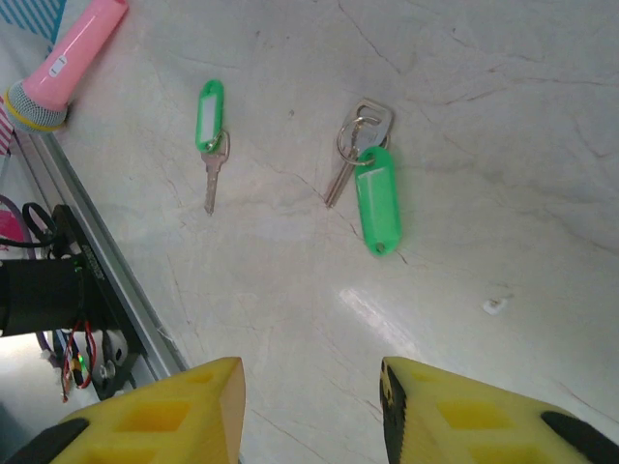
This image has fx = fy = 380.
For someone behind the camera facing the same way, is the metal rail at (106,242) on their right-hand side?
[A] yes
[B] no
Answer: B
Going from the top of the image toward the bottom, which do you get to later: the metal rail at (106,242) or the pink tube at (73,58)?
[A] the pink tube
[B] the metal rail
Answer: B
